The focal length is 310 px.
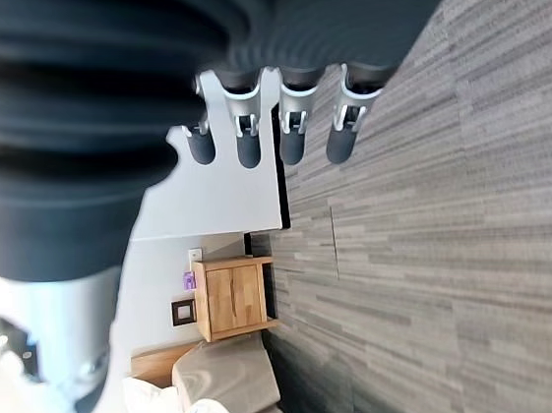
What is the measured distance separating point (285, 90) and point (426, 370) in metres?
1.002

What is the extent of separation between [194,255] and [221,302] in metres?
0.376

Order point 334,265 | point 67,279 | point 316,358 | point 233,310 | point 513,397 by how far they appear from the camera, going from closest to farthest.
point 67,279, point 513,397, point 334,265, point 316,358, point 233,310

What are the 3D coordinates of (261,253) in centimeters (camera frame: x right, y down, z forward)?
(-9.0, 28.0, 183.7)

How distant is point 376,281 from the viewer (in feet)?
3.447

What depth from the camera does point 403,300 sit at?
3.145ft

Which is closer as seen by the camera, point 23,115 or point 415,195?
point 23,115

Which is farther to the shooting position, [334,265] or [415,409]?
[334,265]

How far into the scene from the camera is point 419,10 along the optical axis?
0.401 ft

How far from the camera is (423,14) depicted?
0.124m

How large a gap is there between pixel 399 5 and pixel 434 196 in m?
0.823

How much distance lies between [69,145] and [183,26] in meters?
0.036

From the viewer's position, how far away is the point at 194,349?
5.545 ft

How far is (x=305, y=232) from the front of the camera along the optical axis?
4.596ft

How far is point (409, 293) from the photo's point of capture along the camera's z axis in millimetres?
939

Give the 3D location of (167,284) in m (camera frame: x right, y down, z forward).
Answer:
(-0.620, 0.449, 1.712)

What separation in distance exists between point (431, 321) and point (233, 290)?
0.962 metres

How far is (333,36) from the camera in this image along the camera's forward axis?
121mm

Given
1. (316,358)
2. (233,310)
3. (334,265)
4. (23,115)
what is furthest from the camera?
(233,310)

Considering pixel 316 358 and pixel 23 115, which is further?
pixel 316 358

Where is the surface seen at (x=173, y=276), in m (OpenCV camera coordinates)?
(-0.591, 0.407, 1.728)

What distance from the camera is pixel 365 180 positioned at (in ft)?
3.499

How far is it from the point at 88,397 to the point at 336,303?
120.7cm
